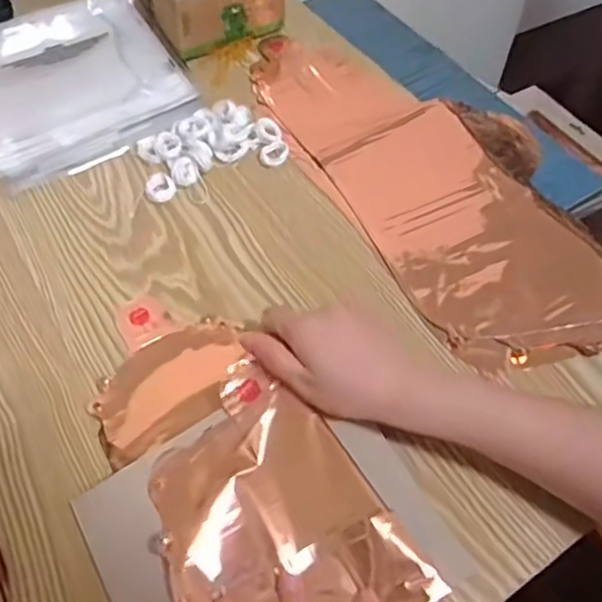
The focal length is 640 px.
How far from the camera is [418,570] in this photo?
403mm

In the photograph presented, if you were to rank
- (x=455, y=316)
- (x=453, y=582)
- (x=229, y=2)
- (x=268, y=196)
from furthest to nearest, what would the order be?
(x=229, y=2) > (x=268, y=196) > (x=455, y=316) > (x=453, y=582)

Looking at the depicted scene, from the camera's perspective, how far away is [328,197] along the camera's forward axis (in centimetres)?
55.9

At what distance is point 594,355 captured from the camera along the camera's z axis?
1.583 ft

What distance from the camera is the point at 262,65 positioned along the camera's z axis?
654 millimetres

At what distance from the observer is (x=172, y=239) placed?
1.746 feet

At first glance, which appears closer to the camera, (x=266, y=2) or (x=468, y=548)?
(x=468, y=548)

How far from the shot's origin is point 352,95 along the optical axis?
0.620m

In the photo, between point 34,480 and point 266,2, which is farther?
point 266,2

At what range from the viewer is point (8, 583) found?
1.293 ft

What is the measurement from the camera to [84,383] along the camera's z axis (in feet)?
1.512

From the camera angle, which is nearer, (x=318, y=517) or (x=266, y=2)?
(x=318, y=517)

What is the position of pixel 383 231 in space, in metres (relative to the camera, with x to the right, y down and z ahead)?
(0.068, -0.059, 0.537)

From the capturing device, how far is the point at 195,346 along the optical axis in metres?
0.476

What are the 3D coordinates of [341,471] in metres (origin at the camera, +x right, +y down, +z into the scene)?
(0.025, 0.106, 0.423)

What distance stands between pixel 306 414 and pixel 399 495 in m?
0.076

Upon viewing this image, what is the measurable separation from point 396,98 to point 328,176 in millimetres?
116

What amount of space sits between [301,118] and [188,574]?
0.405m

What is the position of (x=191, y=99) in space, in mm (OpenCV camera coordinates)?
(-109, -199, 609)

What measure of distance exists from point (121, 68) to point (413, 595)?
1.769 ft

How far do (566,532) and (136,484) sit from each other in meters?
0.269

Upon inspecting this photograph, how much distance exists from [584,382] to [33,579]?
15.16 inches

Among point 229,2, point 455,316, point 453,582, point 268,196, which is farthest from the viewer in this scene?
point 229,2
